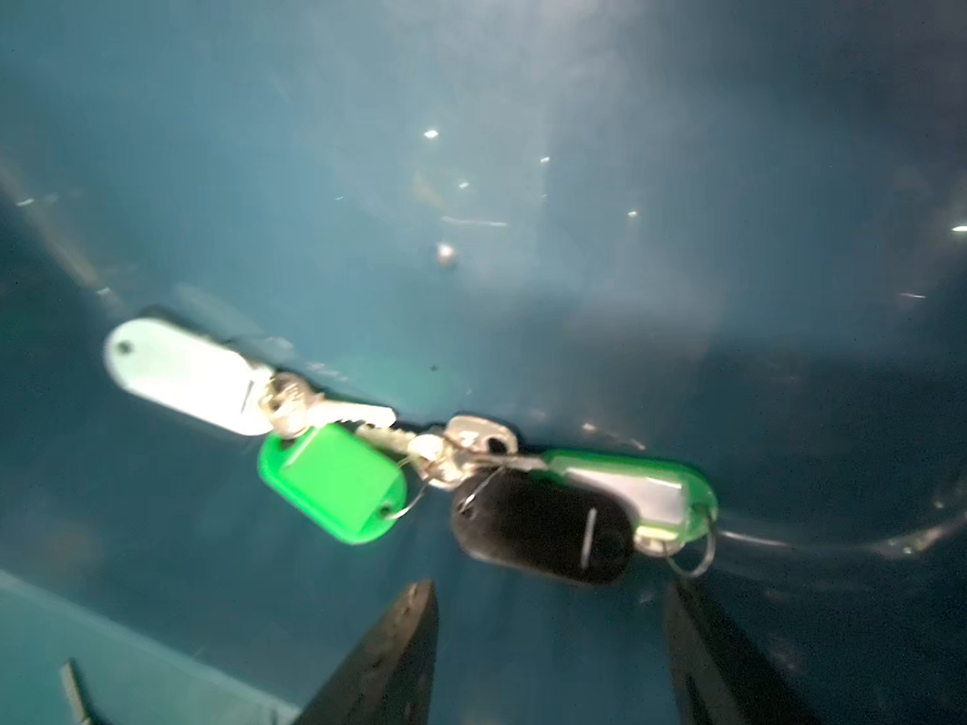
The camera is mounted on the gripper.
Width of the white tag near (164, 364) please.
2.4cm

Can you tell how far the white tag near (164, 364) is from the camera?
13.7cm

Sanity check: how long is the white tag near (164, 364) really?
5.1cm

